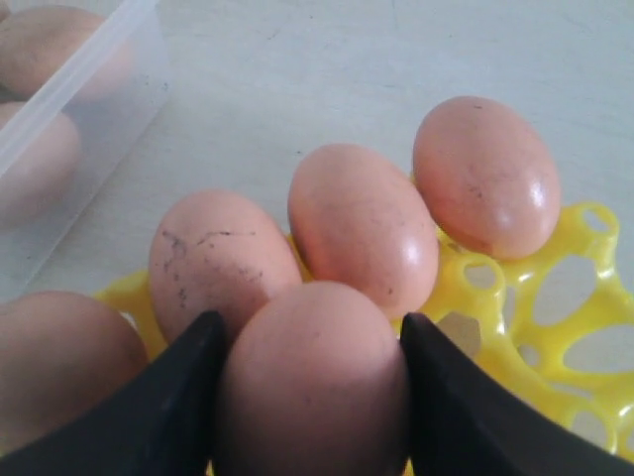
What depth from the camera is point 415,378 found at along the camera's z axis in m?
0.103

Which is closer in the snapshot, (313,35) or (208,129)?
(208,129)

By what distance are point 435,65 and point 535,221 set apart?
14.1cm

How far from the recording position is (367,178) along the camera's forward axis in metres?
0.138

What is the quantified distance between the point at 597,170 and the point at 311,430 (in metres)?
0.205

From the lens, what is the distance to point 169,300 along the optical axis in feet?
0.400

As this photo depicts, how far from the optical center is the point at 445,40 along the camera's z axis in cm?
27.3

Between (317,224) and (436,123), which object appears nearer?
(317,224)

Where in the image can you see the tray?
[583, 298]

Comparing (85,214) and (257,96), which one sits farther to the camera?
(257,96)

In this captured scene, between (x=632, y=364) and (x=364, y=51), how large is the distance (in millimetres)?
192

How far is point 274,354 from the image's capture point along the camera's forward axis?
3.45 inches

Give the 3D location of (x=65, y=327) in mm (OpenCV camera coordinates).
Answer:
(-59, 26, 117)

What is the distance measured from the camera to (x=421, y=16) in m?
0.283

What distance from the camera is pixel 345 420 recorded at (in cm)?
8.3

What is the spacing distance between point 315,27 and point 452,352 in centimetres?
22.7

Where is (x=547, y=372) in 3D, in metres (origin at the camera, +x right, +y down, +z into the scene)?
(0.079, 0.053, 0.167)

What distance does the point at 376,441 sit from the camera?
8.5 centimetres
